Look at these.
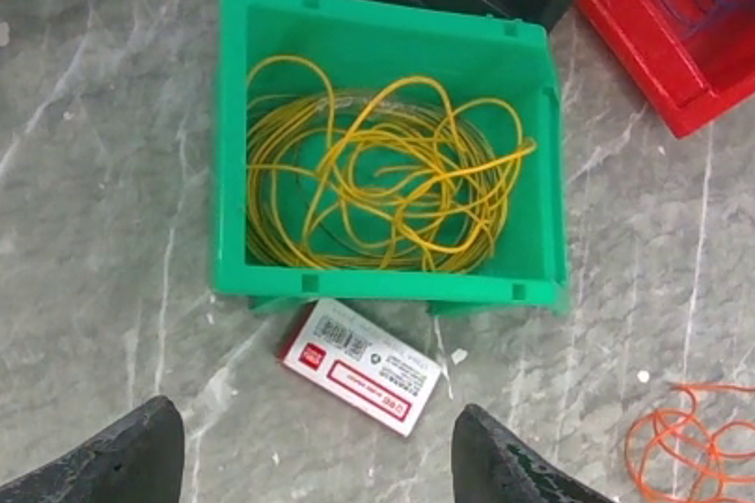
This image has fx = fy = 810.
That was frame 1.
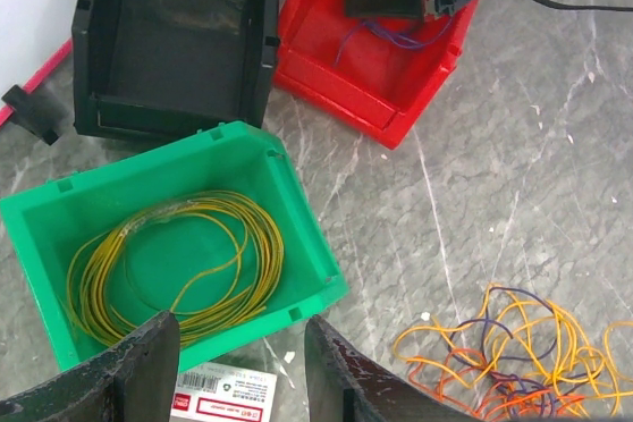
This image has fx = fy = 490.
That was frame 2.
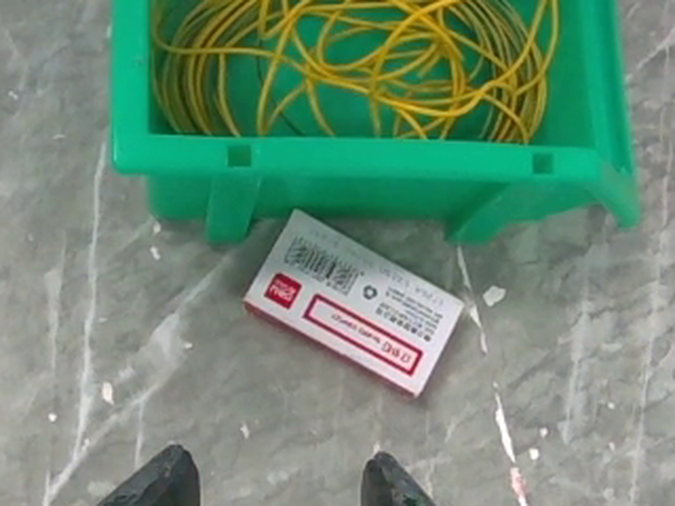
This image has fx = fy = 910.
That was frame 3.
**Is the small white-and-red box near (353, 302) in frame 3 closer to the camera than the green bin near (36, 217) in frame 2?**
nope

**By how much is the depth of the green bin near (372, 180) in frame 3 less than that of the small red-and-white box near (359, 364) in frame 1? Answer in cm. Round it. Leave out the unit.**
9

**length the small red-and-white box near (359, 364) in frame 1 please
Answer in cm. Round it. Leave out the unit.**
7

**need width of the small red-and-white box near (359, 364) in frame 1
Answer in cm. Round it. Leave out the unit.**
4

